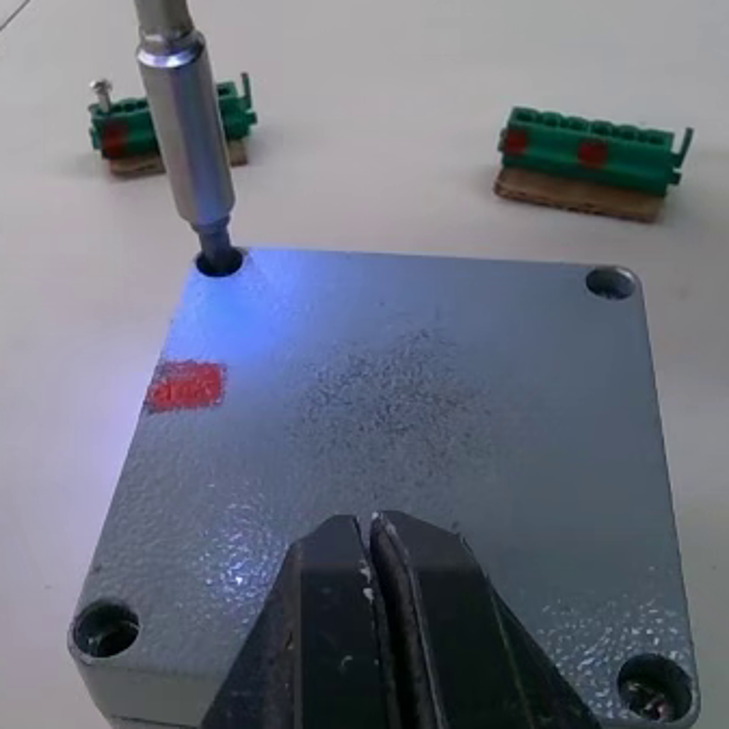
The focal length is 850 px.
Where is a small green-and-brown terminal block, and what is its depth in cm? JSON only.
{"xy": [574, 163], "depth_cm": 22.0}
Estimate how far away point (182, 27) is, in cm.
12.8
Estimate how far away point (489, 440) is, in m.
0.118
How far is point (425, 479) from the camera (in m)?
0.114
